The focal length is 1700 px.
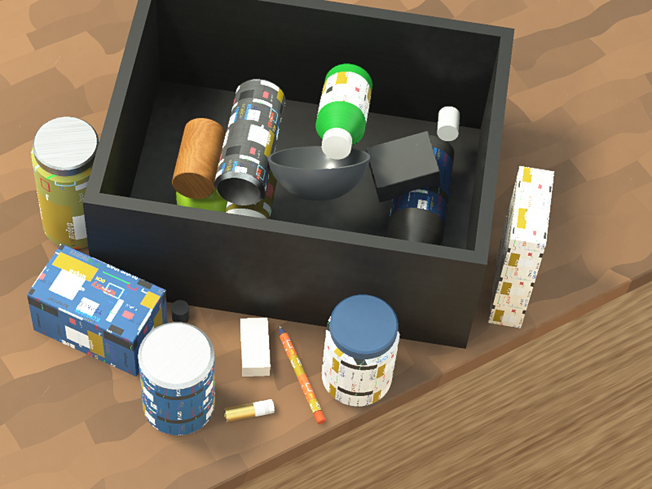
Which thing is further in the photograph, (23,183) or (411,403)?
(411,403)

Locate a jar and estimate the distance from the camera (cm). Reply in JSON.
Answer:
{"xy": [63, 177], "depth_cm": 172.2}

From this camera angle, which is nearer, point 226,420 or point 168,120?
point 226,420

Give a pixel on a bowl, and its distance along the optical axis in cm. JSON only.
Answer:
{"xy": [317, 178], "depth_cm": 169.1}

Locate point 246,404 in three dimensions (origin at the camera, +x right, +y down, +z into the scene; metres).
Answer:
(-0.081, 0.163, 1.734)

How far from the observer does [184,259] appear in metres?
1.73

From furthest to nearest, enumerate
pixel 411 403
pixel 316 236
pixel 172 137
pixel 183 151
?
pixel 411 403 > pixel 172 137 > pixel 183 151 > pixel 316 236

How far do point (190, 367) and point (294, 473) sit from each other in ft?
3.53

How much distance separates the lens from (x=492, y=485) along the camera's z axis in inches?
106.10

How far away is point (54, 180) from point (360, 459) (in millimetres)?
1115

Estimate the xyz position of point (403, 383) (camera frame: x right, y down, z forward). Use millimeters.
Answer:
(80, 145, 1771)

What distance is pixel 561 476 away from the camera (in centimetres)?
270.9

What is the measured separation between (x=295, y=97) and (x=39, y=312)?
409 millimetres

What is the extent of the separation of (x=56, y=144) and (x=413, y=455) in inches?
45.69

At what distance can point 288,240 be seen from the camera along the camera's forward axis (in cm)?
167.0

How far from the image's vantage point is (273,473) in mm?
2687

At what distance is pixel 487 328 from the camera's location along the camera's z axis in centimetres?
181.1

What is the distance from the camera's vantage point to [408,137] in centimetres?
179.0

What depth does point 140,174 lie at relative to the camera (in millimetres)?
1890
